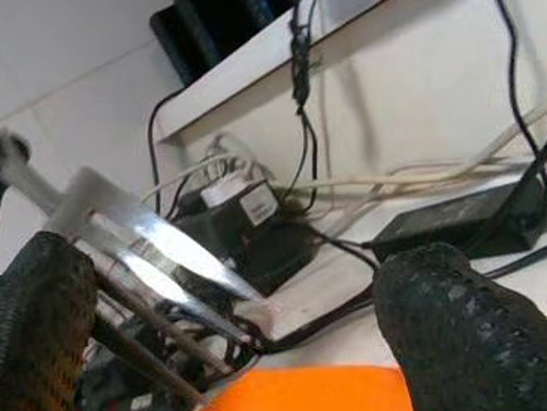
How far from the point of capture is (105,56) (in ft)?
2.82

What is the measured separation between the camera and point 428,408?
0.271 feet

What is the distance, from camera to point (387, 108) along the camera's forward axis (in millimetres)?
562

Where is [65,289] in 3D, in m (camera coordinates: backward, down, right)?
(-0.081, 0.012, -0.029)

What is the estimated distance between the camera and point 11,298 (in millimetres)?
71

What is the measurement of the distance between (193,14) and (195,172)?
200 mm

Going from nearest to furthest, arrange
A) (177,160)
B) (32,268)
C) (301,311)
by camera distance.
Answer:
1. (32,268)
2. (301,311)
3. (177,160)

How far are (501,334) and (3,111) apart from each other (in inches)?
32.87

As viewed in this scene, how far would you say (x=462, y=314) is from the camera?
0.08 m

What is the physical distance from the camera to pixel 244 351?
0.52m

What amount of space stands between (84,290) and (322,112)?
1.840ft

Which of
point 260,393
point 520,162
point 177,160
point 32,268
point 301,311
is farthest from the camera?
point 177,160

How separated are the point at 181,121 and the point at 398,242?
1.330 feet

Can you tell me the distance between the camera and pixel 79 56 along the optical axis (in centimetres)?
84.3

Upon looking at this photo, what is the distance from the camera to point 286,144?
0.71 metres

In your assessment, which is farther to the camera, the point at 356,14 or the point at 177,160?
the point at 177,160

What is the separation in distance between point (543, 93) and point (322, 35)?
0.603 ft

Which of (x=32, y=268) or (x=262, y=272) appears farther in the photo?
(x=262, y=272)

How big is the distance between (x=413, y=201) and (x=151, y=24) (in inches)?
18.47

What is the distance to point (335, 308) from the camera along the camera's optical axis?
0.50 m

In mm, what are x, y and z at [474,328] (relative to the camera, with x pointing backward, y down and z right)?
(-75, 15, 24)

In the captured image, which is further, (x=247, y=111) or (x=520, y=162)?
(x=247, y=111)

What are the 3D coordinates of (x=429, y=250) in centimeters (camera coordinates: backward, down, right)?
(-9.6, 0.7, 2.4)
